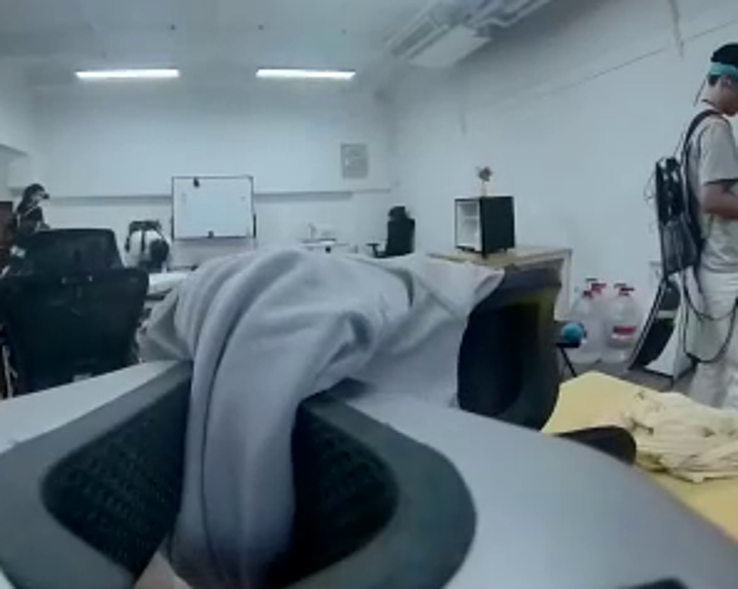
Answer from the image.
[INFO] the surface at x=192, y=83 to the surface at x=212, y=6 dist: 5.5 ft
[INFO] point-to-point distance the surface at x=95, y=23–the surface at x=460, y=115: 15.8 ft
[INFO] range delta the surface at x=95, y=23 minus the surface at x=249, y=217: -8.2 ft
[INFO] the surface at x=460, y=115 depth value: 15.4 ft
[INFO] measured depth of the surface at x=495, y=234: 11.6 ft
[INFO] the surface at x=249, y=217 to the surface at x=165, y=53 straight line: 9.0 ft
